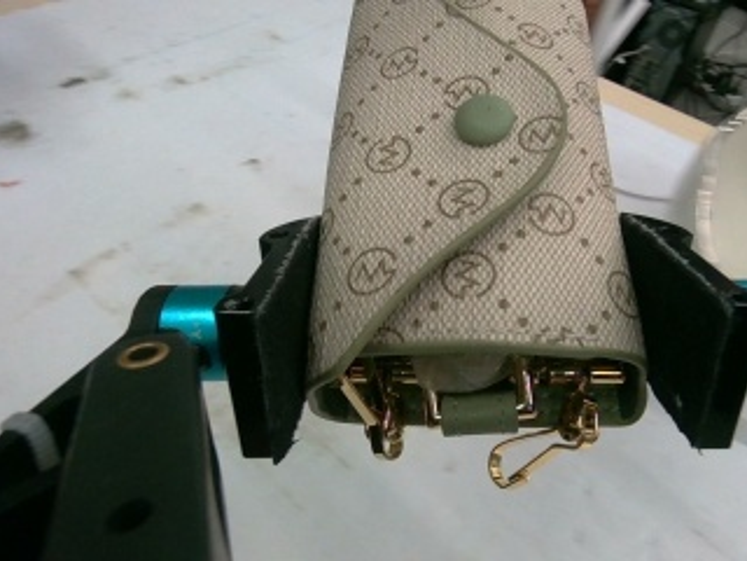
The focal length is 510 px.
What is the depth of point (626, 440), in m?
0.218
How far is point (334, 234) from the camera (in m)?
0.096
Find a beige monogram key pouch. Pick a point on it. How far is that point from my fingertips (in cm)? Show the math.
Where the fingertips would meet: pixel (468, 309), depth ≈ 11.2 cm
Beige monogram key pouch: pixel (472, 274), depth ≈ 8.8 cm
Forward = object depth - fingertip depth = 8.8 - 11.2 = -2.4 cm
Right of the fingertips ≈ -0.1 cm
Down from the fingertips ≈ -0.7 cm
Distance = √(forward² + right² + down²) = √((-2.4)² + (-0.1)² + (-0.7)²) = 2.5 cm
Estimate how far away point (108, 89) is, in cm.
36.4
